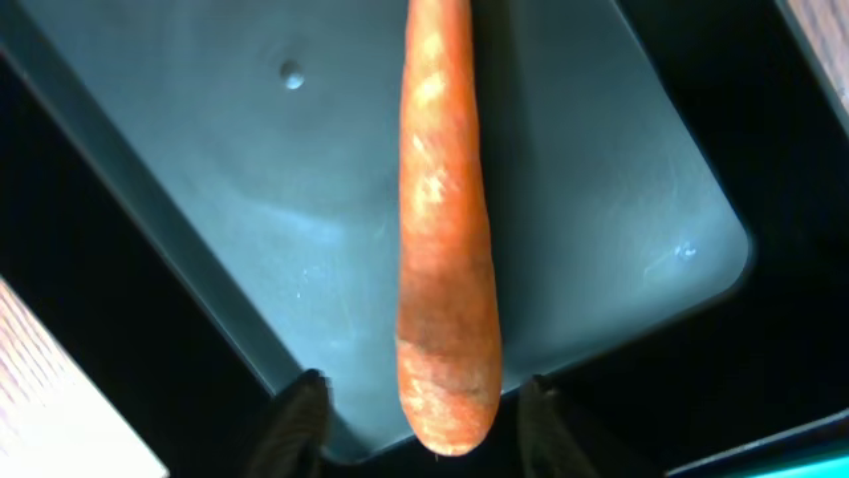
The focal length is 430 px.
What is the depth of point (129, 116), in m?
0.148
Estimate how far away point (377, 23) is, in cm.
12.4
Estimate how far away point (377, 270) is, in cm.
14.5
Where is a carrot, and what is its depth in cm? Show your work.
Pixel: (449, 333)
Endpoints: (401, 227), (488, 227)
Size in the image = 488 - 401 = 87 px
Physical size ~ 2.3 cm
Distance = focal length * physical size / size in the image = 430 * 2.3 / 87 = 11.4 cm
